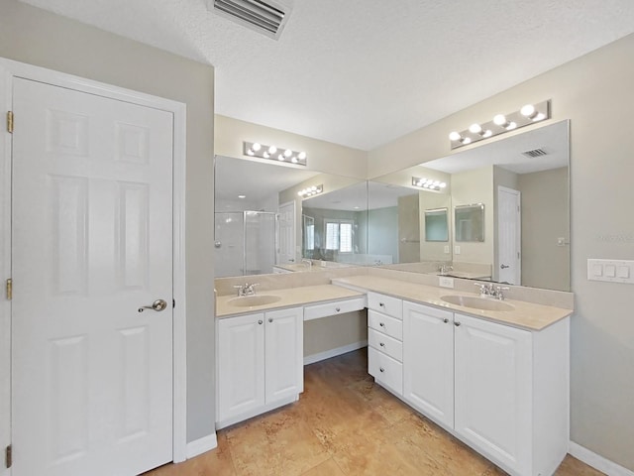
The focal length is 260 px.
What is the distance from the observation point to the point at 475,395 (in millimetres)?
1582

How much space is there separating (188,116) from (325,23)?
3.13 feet

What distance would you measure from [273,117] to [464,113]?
1.67 metres

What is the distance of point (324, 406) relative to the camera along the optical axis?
6.89ft

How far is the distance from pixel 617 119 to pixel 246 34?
7.06 ft

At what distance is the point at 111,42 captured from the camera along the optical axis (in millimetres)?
1423

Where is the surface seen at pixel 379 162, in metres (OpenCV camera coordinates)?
(0.76, -0.92, 3.16)

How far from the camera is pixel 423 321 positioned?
190 cm

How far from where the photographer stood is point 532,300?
1818 millimetres

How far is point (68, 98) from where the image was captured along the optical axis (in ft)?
4.34

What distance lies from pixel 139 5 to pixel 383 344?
2.67m

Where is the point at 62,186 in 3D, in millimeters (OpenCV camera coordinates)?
(-1284, -258, 1316)

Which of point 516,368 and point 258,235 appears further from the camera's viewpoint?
point 258,235

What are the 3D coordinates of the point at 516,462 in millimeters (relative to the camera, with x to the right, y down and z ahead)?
(1060, 1191, 1384)

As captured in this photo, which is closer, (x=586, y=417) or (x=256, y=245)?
(x=586, y=417)

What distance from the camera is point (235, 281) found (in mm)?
2371

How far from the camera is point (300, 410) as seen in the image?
80.4 inches

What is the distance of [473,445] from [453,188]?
1931 millimetres

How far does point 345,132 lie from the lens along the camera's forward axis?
2730 millimetres

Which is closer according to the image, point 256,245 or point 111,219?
point 111,219

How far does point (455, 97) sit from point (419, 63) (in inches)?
23.3
